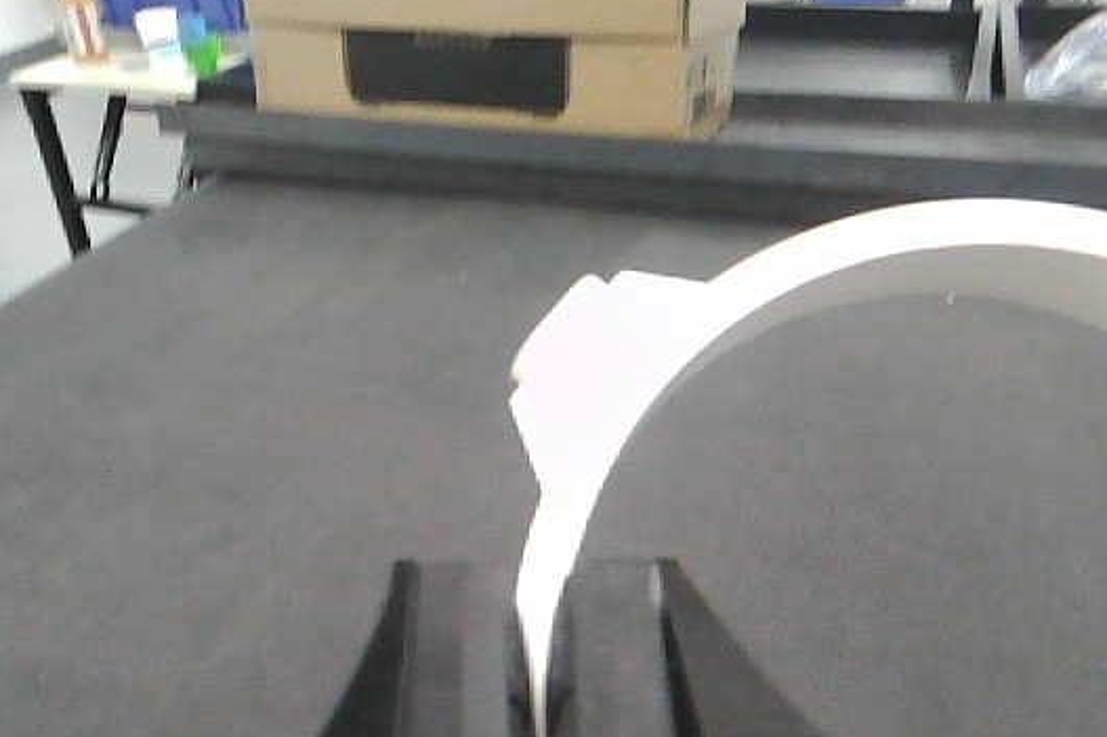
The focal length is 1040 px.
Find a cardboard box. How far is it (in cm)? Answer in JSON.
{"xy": [580, 9], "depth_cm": 96.5}
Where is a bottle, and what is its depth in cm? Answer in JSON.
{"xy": [80, 9], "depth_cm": 172.0}
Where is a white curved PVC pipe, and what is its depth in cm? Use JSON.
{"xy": [616, 345], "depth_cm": 12.6}
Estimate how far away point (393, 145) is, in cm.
106.3
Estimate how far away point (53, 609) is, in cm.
57.6
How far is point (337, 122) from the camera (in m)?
1.073
